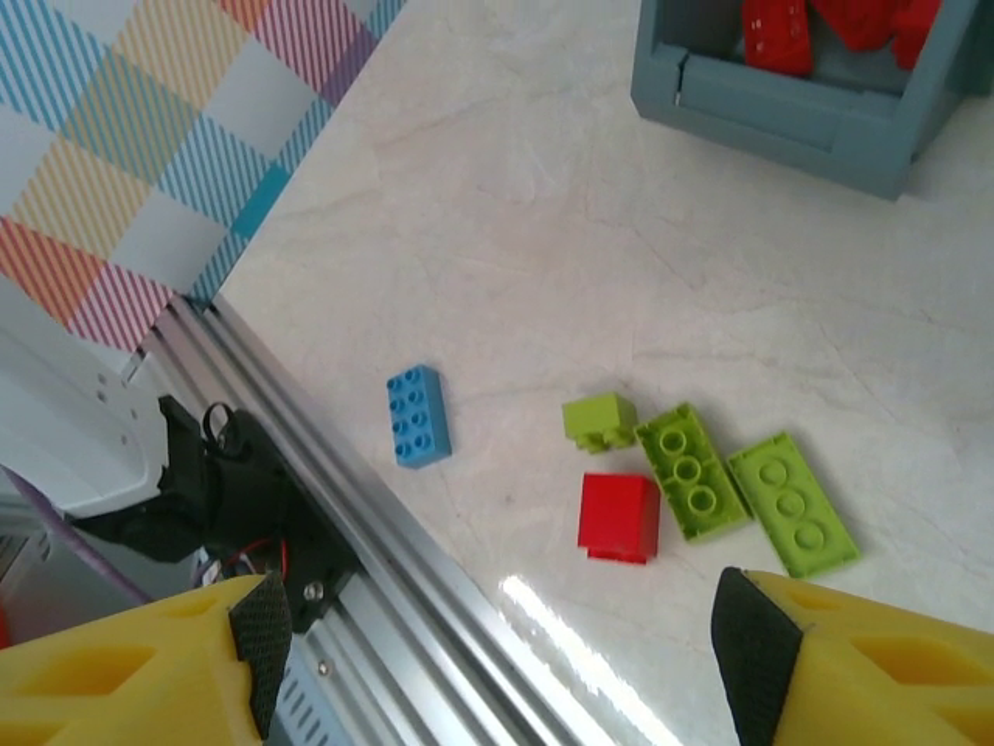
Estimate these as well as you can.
<question>Check whether the width of the lime green brick at (601, 420) is under 1.8 centimetres. True or false?</question>
<answer>false</answer>
<question>Width of the small blue brick at (420, 423) greater than 1.5 centimetres? True or false?</question>
<answer>true</answer>
<question>What is the true length of the small blue brick at (420, 423), not its size in pixels?</question>
<answer>It's 7 centimetres long.</answer>
